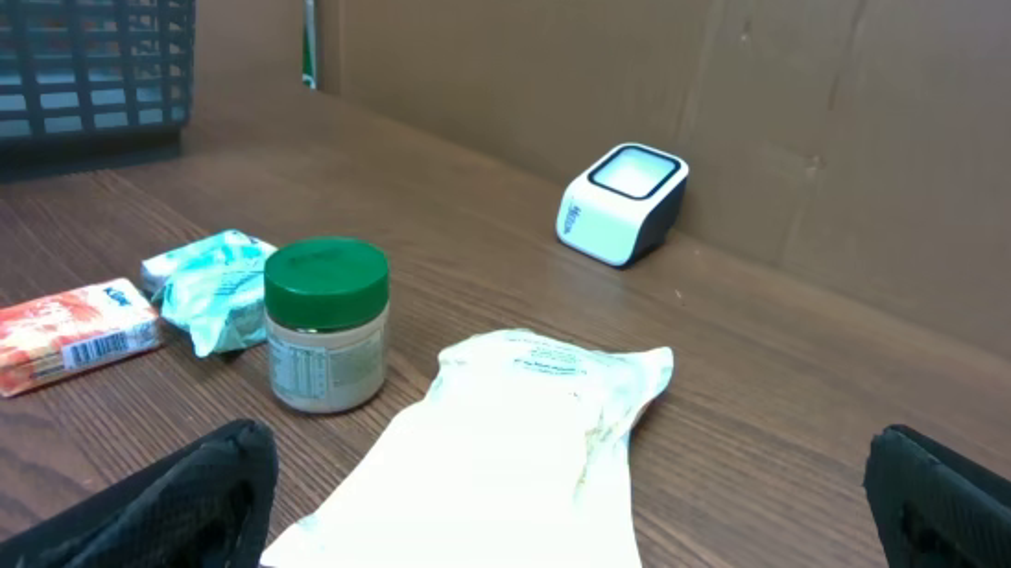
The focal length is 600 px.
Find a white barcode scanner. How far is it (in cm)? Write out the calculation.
Position in the image: (620, 200)
Edges: (574, 180), (672, 223)
Size in the image = √((672 − 574)² + (223 − 180)²) = 107 px
Physical size ≈ 11.0 cm
Distance from the camera = focal length × physical size / size in the image = 600 × 11.0 / 107 = 61.7 cm
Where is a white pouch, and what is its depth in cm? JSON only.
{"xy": [489, 482], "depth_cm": 29.4}
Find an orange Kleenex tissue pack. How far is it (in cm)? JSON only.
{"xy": [71, 331], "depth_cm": 33.6}
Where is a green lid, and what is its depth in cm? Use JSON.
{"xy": [325, 275], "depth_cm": 32.6}
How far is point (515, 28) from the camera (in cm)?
76.3
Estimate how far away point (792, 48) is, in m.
0.574
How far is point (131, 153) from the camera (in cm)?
60.7
